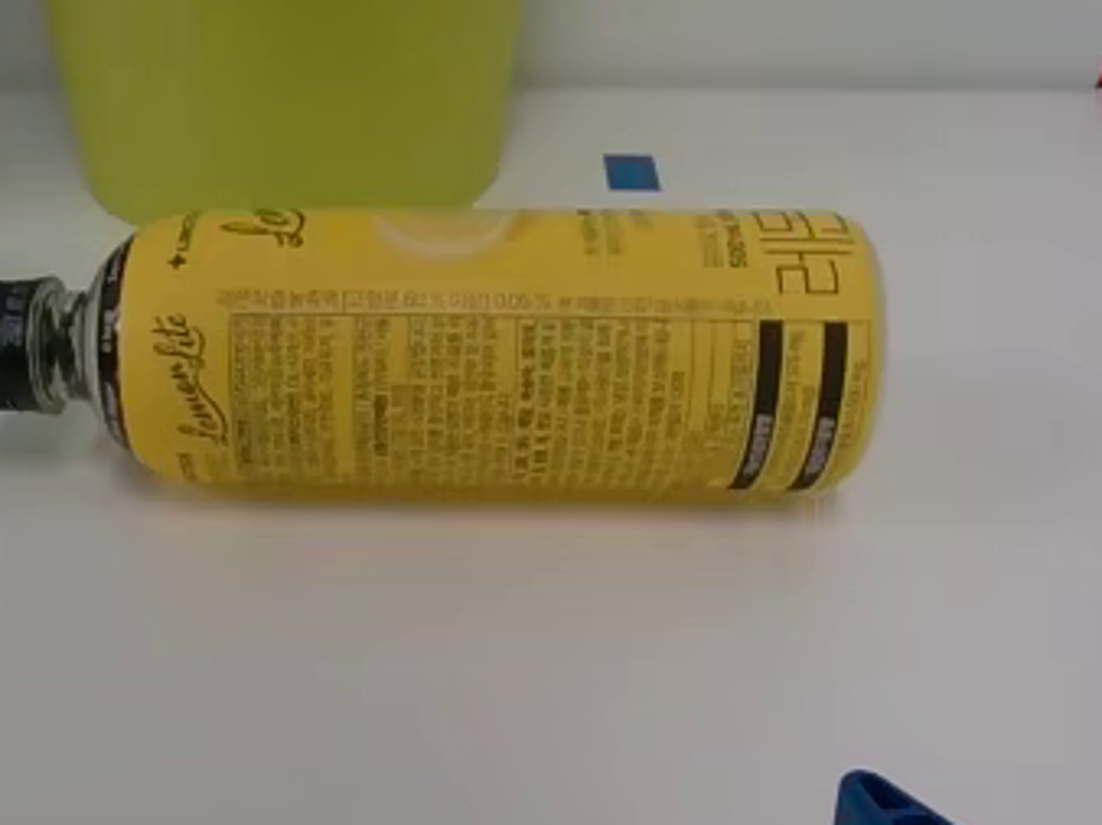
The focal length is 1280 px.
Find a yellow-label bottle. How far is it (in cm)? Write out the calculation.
Location: (278, 353)
Endpoints: (415, 213), (415, 494)
Apparent size = 494 − 213 = 281 px
Actual size ≈ 6.3 cm
Depth = focal length × actual size ÷ apparent size = 1280 × 6.3 ÷ 281 = 28.7 cm
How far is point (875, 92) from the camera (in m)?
0.562
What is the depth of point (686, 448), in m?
0.275
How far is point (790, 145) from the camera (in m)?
0.508
